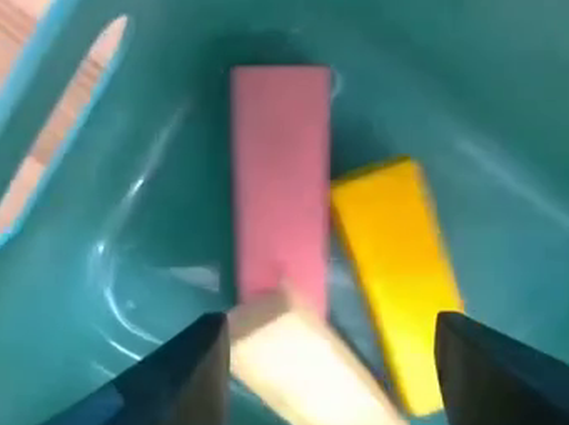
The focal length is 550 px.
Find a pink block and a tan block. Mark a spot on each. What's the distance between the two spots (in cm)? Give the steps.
Pink block: at (281, 169), depth ≈ 13.1 cm
Tan block: at (316, 382), depth ≈ 13.8 cm
Offset across the image ≈ 5.4 cm
Depth offset = 13.8 − 13.1 = 0.7 cm
Distance = √(offset across the image² + depth offset²) = √(5.4² + 0.7²) = 5.4 cm
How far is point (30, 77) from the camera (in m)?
0.072
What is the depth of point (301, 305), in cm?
13.3
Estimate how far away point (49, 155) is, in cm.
14.9
